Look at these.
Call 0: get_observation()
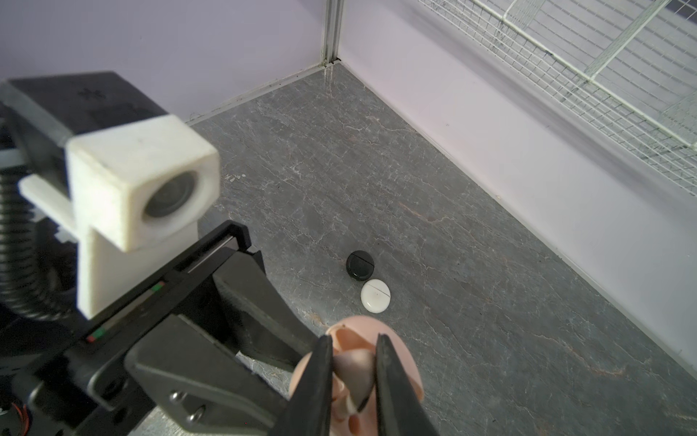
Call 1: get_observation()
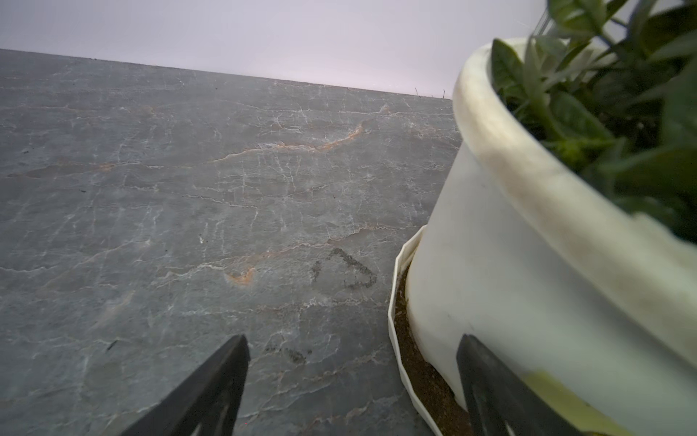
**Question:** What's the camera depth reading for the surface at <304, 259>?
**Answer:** 0.19 m

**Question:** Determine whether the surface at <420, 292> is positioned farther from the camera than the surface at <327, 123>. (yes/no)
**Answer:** No

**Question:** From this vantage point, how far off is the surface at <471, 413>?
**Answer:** 0.08 m

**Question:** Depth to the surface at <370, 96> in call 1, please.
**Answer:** 0.37 m

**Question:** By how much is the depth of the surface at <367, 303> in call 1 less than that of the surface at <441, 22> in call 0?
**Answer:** 0.32 m

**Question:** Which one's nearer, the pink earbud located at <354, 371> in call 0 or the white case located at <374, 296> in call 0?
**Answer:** The pink earbud

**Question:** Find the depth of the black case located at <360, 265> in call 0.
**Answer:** 0.42 m

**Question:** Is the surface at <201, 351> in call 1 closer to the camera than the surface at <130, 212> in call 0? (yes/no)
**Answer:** No

